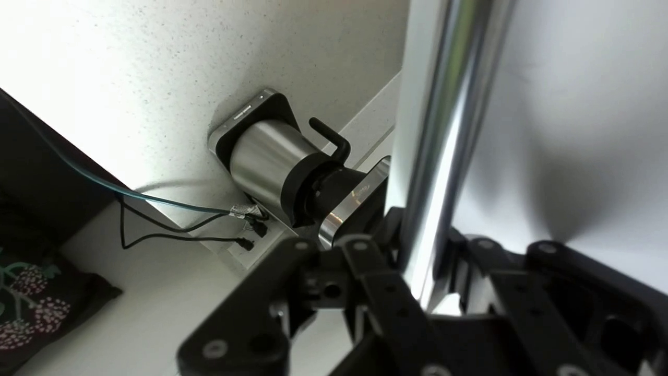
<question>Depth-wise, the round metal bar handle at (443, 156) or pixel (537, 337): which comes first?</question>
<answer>Going with pixel (537, 337).</answer>
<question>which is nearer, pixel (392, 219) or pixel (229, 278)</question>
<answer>The closer one is pixel (392, 219).</answer>
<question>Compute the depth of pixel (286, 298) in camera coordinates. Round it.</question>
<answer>Estimated at 4 in.</answer>
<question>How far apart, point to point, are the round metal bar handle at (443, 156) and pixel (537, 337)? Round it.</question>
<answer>Straight line: 2 in.</answer>
